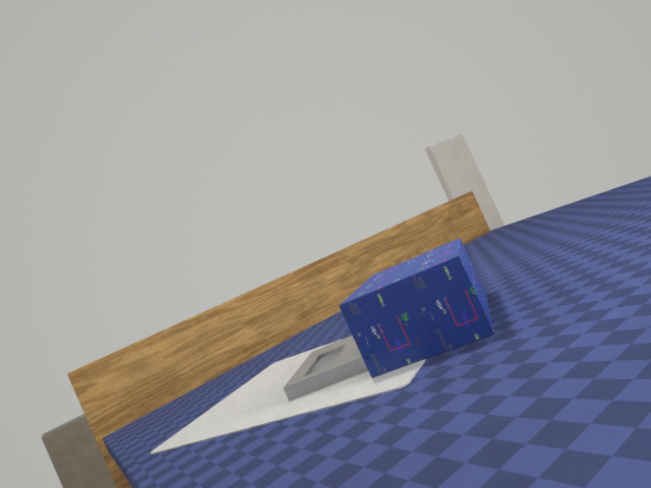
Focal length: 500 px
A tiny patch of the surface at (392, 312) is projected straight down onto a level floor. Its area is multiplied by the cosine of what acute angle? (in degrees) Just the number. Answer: 90
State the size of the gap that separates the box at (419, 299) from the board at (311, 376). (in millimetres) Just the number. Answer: 11
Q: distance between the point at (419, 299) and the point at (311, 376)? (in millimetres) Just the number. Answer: 162
